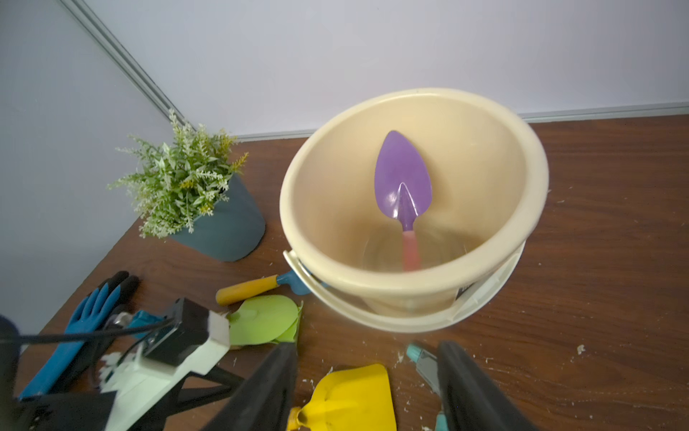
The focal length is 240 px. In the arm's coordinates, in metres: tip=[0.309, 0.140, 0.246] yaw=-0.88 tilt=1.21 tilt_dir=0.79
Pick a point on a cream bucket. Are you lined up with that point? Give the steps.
Cream bucket: pixel (410, 285)
Going straight down, the gripper lands at: (410, 413)
Gap right in the picture ≈ 0.024 m
Gap up in the picture ≈ 0.045 m
Picture right, in the arm's axes = (cos(yaw), sin(yaw)) = (cos(-0.88), sin(-0.88)) = (0.637, -0.771)
Picture up, in the arm's axes = (-sin(yaw), cos(yaw)) = (0.771, 0.637)
Move = gap right * picture right + gap up * picture up = 0.024 * (0.637, -0.771) + 0.045 * (0.771, 0.637) = (0.050, 0.010) m
Goal = tip + move = (0.309, 0.140) + (0.050, 0.010) = (0.359, 0.150) m
Length of the move = sqrt(0.050^2 + 0.010^2) = 0.051 m
Lined up (within 0.02 m)? 0.051 >= 0.02, so no
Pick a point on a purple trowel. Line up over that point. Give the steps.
Purple trowel: pixel (402, 179)
Going straight down, the gripper lands at: (410, 413)
Gap right in the picture ≈ 0.032 m (measured parallel to the ground, though from here the point appears left of the landing spot)
Gap up in the picture ≈ 0.198 m
Picture right, in the arm's axes = (cos(yaw), sin(yaw)) = (cos(-0.88), sin(-0.88)) = (0.637, -0.771)
Picture up, in the arm's axes = (-sin(yaw), cos(yaw)) = (0.771, 0.637)
Move = gap right * picture right + gap up * picture up = 0.032 * (0.637, -0.771) + 0.198 * (0.771, 0.637) = (0.173, 0.101) m
Goal = tip + move = (0.309, 0.140) + (0.173, 0.101) = (0.482, 0.241) m
Length of the move = sqrt(0.173^2 + 0.101^2) = 0.200 m
Already lined up (within 0.02 m)? 0.200 >= 0.02, so no
